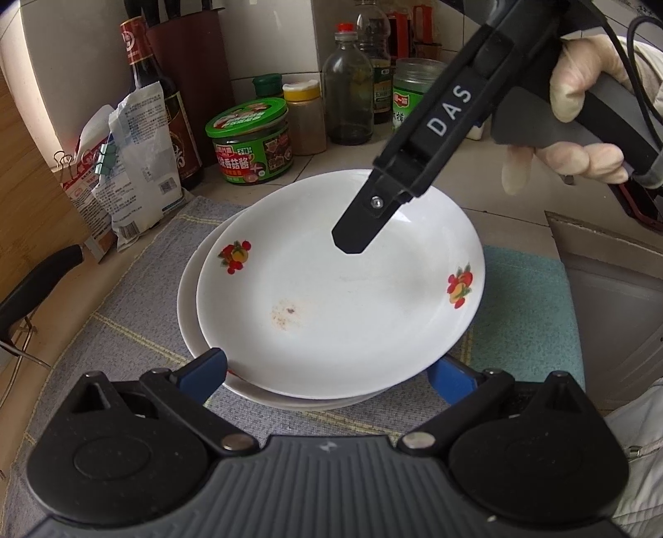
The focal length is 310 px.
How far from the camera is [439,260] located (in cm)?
17.3

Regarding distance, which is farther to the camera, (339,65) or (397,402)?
(339,65)

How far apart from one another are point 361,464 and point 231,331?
0.126 meters

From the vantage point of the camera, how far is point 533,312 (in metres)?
0.203

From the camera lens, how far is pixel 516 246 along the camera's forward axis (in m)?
0.254

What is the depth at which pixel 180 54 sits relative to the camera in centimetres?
27.9

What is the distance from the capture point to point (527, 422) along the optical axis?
0.187 ft

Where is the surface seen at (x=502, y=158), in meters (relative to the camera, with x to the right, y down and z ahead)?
(0.250, -0.172, 0.371)

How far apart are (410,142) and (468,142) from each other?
15.75 inches

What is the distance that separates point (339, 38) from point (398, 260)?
30.8 centimetres

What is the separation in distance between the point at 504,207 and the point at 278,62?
1.168ft

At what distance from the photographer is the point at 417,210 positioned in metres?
0.196

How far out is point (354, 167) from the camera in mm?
360

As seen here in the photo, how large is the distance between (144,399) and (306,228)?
0.540 ft

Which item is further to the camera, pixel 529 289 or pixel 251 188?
pixel 251 188

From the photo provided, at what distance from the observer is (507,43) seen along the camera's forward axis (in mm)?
71

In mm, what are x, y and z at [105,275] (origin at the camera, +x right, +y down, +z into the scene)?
(-243, -2, 274)

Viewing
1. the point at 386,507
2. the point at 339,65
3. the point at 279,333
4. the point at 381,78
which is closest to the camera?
the point at 386,507

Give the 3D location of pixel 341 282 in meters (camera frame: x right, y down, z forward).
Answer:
(0.008, 0.003, 0.189)

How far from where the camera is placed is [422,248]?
0.185 meters

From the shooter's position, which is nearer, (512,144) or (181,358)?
(512,144)

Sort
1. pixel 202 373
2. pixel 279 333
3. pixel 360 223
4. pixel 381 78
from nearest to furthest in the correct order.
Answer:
pixel 202 373 < pixel 360 223 < pixel 279 333 < pixel 381 78

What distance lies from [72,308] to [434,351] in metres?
0.340
